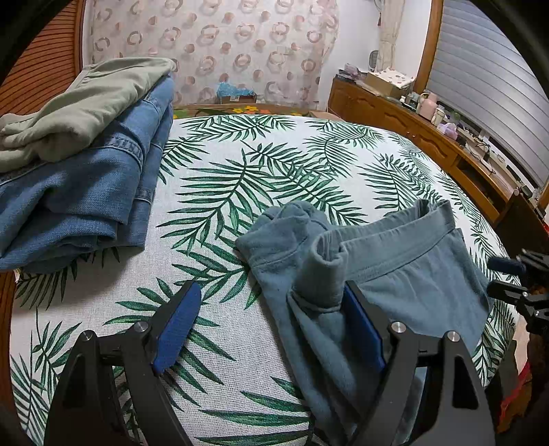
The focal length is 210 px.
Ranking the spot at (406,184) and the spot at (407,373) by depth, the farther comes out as the spot at (406,184).
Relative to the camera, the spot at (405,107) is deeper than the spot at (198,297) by 42.8 in.
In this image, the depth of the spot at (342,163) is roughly 9.4 in.
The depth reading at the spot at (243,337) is 3.9 in.
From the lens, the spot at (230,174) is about 7.5 in away.
